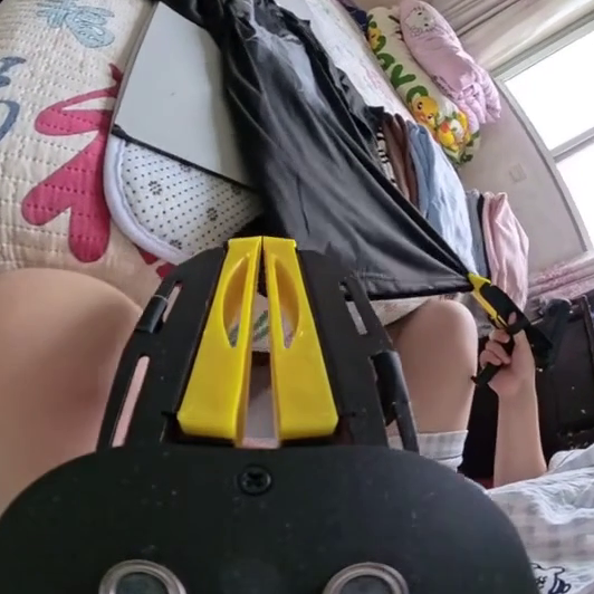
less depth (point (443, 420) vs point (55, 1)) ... point (55, 1)
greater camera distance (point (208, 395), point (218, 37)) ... point (218, 37)
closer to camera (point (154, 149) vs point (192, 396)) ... point (192, 396)
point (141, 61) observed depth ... 0.225 m
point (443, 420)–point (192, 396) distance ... 0.621 m
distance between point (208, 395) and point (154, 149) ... 0.230 m
